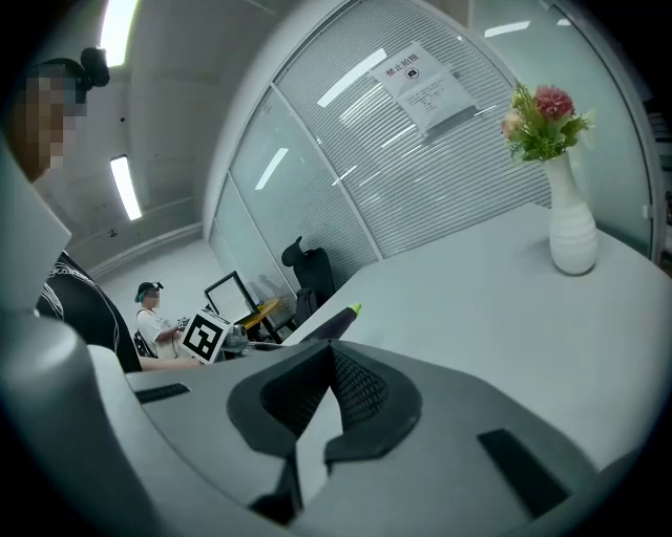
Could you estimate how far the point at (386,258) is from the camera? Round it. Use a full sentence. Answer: The camera is separated from the point at (386,258) by 1.0 meters.
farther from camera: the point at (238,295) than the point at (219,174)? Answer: Nope
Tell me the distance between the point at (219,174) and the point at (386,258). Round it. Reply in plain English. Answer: Straight-line distance, the point at (219,174) to the point at (386,258): 2.3 meters.
